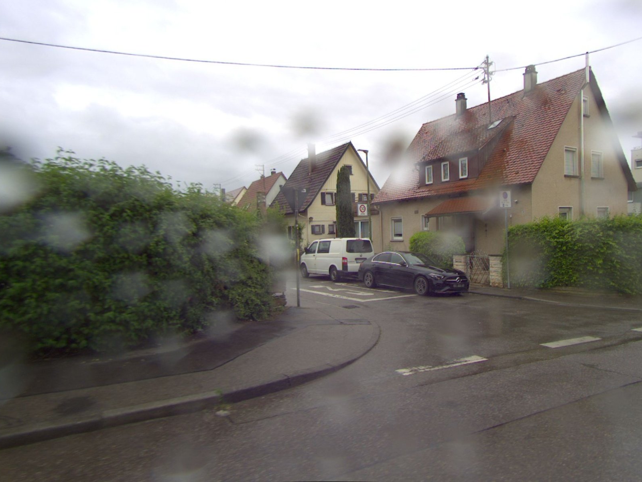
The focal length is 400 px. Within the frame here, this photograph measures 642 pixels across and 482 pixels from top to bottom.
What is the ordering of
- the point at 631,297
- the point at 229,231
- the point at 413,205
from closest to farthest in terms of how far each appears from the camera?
the point at 229,231, the point at 631,297, the point at 413,205

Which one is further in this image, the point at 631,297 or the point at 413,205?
the point at 413,205

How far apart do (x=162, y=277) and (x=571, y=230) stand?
1238 cm

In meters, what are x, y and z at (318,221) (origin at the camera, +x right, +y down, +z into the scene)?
(-0.20, -1.63, 33.63)

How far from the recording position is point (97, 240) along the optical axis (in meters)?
4.69

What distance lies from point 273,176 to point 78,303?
142 feet

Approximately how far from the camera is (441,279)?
12938mm

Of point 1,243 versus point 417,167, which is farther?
point 417,167

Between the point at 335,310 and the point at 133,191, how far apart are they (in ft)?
19.3

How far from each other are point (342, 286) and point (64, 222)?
11315mm

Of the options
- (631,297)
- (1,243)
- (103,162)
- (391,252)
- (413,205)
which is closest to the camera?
(1,243)

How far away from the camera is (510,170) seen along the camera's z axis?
17045mm

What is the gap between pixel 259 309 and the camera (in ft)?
26.8

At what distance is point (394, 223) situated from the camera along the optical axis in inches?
937

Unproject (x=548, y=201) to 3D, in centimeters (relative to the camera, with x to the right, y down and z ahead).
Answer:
(993, -165, 1696)

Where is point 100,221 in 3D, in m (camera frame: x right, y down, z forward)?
(-2.55, -0.22, 4.66)

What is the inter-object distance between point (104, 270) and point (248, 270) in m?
2.76

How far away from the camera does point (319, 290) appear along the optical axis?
1412cm

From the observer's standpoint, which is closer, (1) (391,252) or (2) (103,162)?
(2) (103,162)

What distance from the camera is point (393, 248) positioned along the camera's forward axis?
66.7ft

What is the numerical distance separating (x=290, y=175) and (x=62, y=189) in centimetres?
3660

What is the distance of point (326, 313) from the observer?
29.9 ft

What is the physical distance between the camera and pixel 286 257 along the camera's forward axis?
9.96 m
